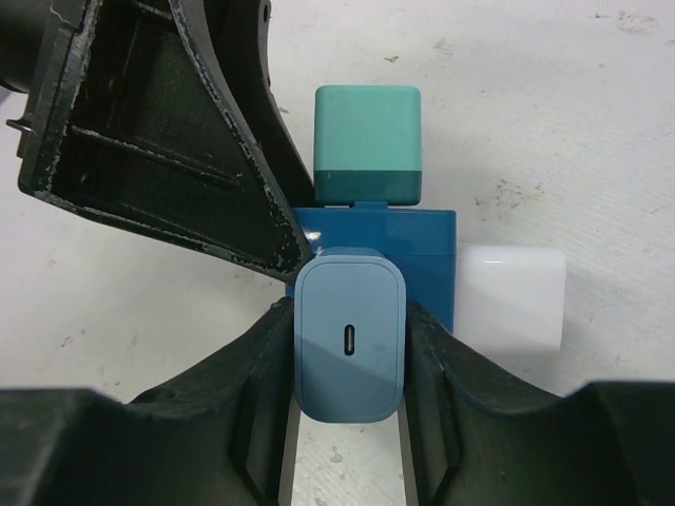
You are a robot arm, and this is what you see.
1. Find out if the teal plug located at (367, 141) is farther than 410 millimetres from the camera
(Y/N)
N.
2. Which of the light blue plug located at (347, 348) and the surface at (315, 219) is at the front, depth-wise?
The light blue plug located at (347, 348).
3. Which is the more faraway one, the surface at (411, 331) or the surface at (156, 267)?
The surface at (156, 267).
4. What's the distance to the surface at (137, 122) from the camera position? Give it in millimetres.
About 142 millimetres.
